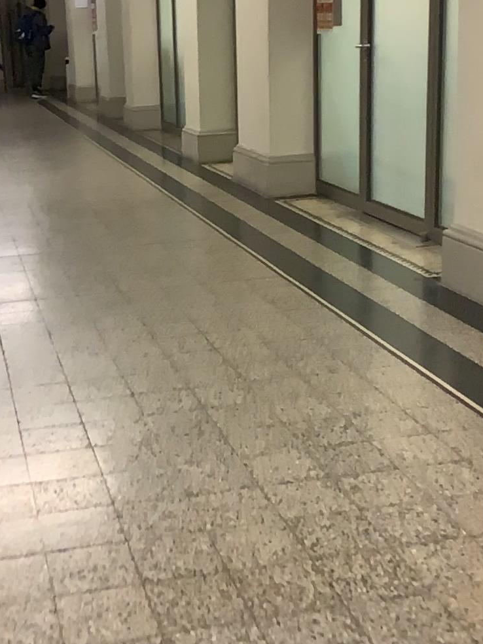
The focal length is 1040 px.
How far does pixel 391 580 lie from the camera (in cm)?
239

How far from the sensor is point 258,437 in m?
3.19

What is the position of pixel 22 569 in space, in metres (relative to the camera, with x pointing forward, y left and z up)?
(2.43, 0.51, -0.57)

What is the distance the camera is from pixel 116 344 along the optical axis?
410cm

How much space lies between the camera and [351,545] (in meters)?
2.54

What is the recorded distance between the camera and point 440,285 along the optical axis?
4.80 metres

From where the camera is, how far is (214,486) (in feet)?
9.41

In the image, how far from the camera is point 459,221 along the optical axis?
4.82 metres

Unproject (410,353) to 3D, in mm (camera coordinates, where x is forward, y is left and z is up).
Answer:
(3918, -621, -115)

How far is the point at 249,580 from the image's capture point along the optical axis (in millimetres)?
2398

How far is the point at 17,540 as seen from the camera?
2568 mm
